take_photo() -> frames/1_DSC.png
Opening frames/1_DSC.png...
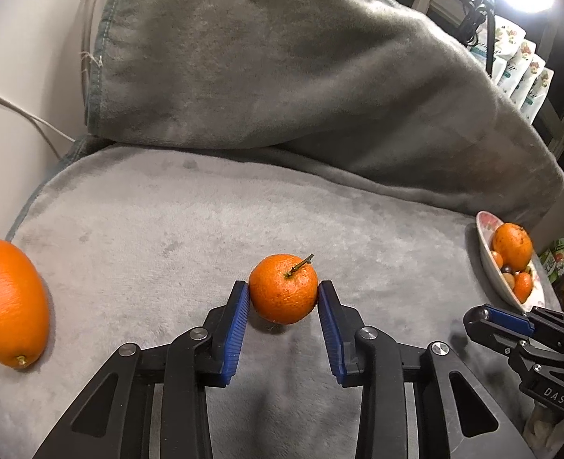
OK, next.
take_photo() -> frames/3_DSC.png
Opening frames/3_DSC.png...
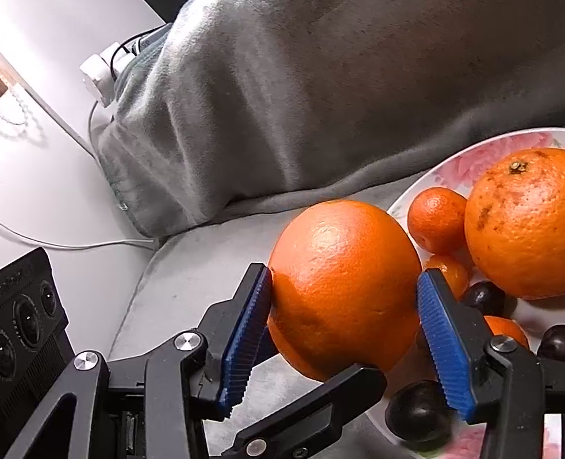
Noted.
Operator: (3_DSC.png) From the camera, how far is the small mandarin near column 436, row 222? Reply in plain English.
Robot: Looks like 164 mm.
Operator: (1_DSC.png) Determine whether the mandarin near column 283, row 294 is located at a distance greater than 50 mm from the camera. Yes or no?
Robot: Yes.
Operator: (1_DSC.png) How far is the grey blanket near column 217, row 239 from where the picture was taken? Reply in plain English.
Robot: 163 mm or so.
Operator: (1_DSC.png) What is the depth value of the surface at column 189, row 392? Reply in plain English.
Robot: It's about 52 mm away.
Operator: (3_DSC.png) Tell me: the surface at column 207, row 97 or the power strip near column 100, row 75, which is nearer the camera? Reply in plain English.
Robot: Looks like the surface at column 207, row 97.
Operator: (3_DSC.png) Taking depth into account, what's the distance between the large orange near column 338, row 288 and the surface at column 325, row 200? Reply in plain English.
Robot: Close to 220 mm.
